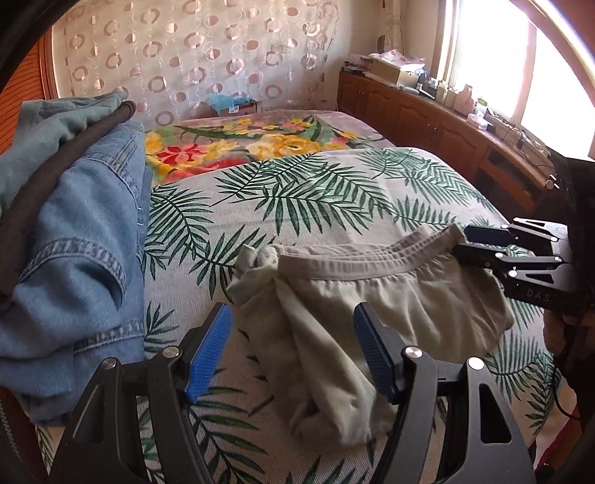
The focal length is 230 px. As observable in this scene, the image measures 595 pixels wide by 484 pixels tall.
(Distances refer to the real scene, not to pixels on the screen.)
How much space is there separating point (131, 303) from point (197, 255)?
7.8cm

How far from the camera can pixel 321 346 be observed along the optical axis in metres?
0.121

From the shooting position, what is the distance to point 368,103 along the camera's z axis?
5.008 feet

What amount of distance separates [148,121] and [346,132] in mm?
1562

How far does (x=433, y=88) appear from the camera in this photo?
1.190 m

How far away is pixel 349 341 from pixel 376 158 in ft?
1.000

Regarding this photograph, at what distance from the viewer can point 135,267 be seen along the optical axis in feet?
0.511

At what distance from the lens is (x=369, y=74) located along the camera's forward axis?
1.398m

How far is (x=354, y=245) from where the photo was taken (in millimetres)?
201

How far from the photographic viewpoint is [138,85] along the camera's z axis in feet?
3.706

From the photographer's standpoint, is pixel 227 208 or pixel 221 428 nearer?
pixel 221 428

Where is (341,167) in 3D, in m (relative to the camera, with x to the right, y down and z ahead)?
(0.069, -0.116, 0.303)

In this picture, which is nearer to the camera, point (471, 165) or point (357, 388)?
point (357, 388)

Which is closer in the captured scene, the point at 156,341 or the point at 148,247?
the point at 156,341

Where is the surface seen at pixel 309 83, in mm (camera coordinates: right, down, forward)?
(157, -1468, 1631)

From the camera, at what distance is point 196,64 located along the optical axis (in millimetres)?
1230

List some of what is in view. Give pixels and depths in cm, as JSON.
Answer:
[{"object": "flowered blanket", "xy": [260, 137], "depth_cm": 95.8}, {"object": "leaf-print bedspread", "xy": [297, 194], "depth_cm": 25.8}]

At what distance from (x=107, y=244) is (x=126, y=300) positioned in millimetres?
57
